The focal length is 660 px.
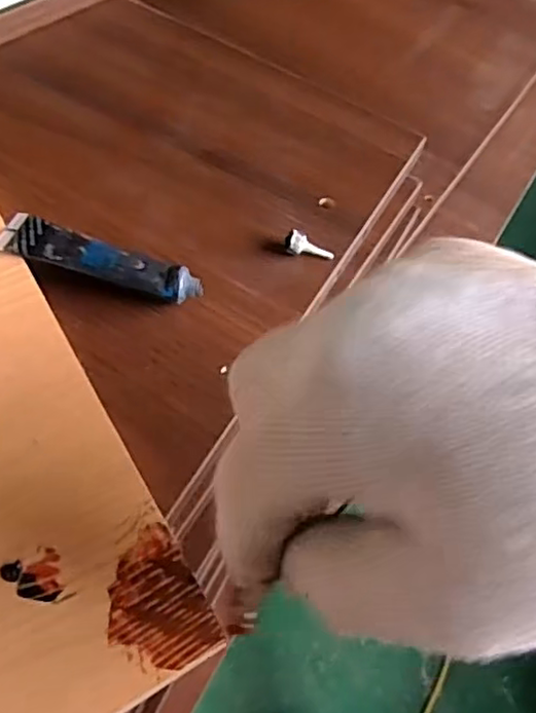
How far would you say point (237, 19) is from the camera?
715 mm

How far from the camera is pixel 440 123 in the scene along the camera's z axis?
2.136ft

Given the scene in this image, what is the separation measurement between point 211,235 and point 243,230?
0.017m

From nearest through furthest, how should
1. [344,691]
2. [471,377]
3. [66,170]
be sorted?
[471,377], [66,170], [344,691]

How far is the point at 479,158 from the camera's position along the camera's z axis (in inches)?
26.43

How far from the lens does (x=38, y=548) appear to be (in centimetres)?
23.5

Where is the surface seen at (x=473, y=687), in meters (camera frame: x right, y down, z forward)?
(0.398, 0.641, 1.285)

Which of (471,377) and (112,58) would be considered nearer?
(471,377)

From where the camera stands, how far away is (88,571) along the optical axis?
23.3 centimetres

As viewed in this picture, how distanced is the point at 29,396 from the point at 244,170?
0.177m

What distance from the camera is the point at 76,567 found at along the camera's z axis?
0.767 feet

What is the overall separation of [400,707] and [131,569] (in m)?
1.242

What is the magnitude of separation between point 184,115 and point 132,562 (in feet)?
0.834

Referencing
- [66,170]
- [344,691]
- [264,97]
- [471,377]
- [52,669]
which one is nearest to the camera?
[471,377]

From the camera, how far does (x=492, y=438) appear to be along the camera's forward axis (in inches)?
5.10

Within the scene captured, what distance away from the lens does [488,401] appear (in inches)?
5.18

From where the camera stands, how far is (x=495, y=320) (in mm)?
146

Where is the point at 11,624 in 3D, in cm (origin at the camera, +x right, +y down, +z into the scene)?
(-8.5, 8.9, 22.2)

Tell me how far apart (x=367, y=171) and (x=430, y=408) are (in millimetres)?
268

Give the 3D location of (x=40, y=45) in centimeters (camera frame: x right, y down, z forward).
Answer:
(-13.6, -18.7, 38.9)

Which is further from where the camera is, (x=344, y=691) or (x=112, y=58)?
(x=344, y=691)

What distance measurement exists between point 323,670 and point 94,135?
118.7 cm

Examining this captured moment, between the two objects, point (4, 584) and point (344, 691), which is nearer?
point (4, 584)
